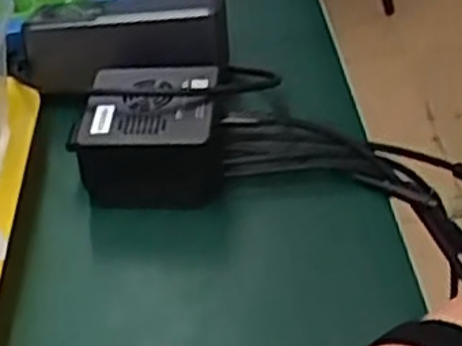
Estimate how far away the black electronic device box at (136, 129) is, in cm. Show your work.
Opposite edges: (70, 140), (222, 140)
Physical span: about 9.0 cm
Span in pixels = 222 - 70 = 152 px
Focal length: about 850 px
Distance = focal length * physical span / span in pixels = 850 * 9.0 / 152 = 50.3 cm
